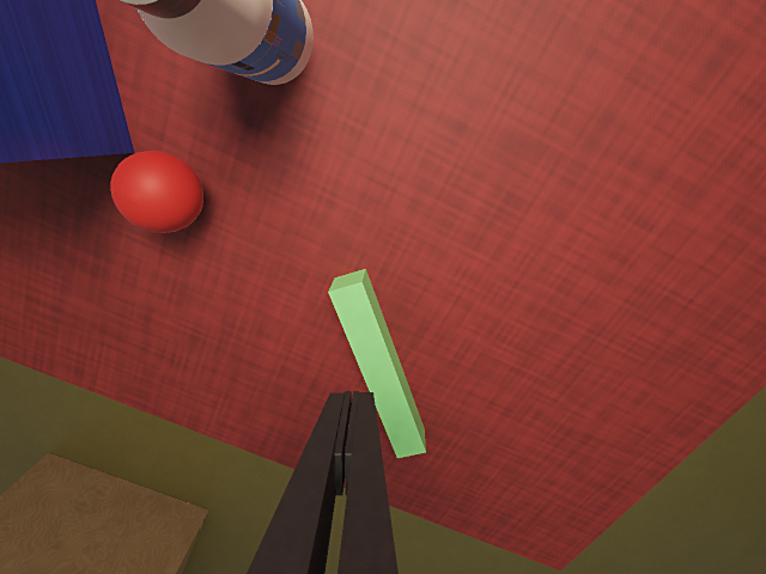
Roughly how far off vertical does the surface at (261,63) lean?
0 deg.

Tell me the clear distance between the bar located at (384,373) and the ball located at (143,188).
0.083m.

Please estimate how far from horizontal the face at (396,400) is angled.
0 deg.

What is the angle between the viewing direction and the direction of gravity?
23 deg.

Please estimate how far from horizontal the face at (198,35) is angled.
66 deg.

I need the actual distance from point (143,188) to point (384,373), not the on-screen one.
0.166m.

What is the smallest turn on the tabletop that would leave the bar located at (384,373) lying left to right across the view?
72 deg.

